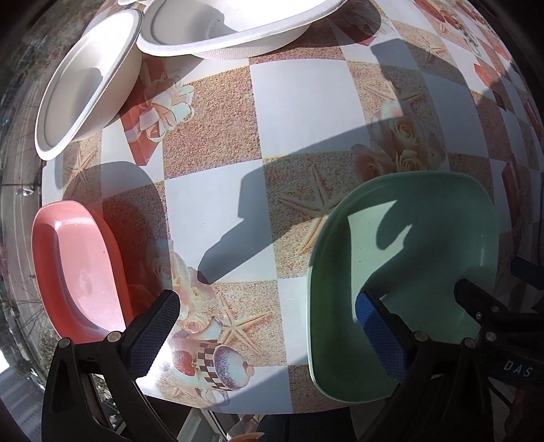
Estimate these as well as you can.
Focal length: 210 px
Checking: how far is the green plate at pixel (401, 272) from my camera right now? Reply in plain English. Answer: About 10.0 centimeters from the camera.
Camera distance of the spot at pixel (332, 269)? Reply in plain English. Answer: The spot at pixel (332, 269) sits about 10.5 centimeters away.
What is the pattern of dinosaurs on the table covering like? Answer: No dinosaurs; it has starfish and shells.
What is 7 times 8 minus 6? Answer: It's 50.
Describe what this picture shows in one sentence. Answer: A gripper with black fingers is over a table with a beach-patterned checkered cloth, on which sit a green oval dish, a pinkish-red dish and some white dishes.
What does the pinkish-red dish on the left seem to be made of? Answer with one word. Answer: Plastic
